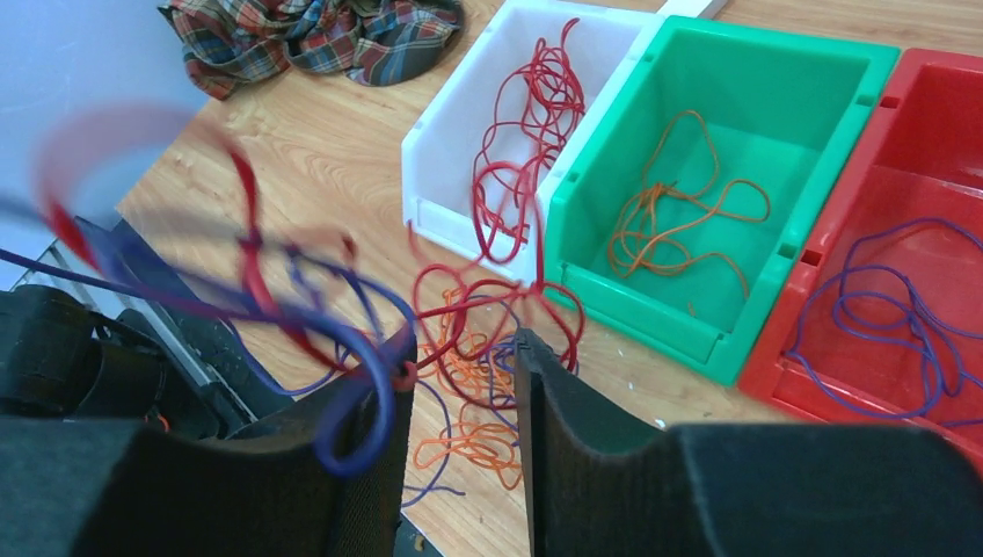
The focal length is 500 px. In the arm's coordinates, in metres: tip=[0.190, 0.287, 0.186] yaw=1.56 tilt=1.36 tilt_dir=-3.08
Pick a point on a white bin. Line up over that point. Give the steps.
White bin: at (609, 40)
Where the gripper would land: (578, 437)
Gap right in the picture ≈ 0.054 m
Gap up in the picture ≈ 0.236 m
Picture right, in the arm's axes = (cos(yaw), sin(yaw)) = (cos(1.56), sin(1.56)) = (0.011, 1.000)
Picture up, in the arm's axes = (-sin(yaw), cos(yaw)) = (-1.000, 0.011)
Move = gap right * picture right + gap up * picture up = 0.054 * (0.011, 1.000) + 0.236 * (-1.000, 0.011) = (-0.235, 0.057) m
Goal = tip + move = (0.190, 0.287) + (-0.235, 0.057) = (-0.045, 0.344) m
Distance to move = sqrt((-0.235)^2 + 0.057^2) = 0.242 m
Already lined up (within 0.02 m)? 0.242 >= 0.02, so no
